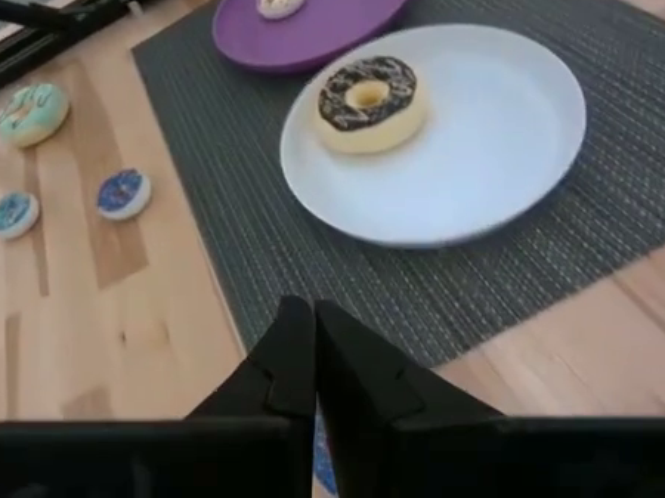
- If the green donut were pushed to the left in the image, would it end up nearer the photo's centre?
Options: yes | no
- no
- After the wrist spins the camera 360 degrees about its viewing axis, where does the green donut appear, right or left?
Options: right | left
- left
